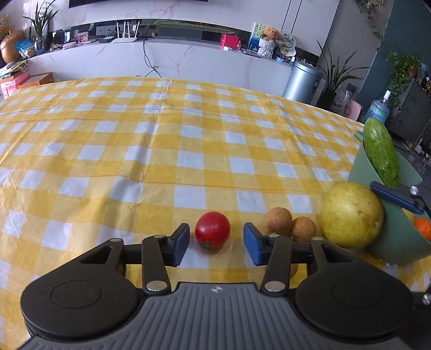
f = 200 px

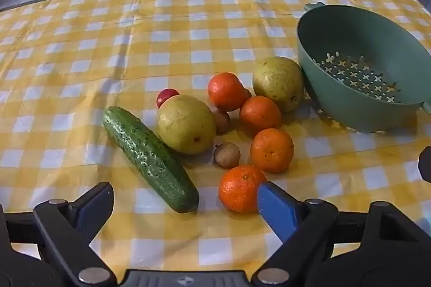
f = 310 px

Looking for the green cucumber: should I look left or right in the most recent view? Left.
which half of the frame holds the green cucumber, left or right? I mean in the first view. Right.
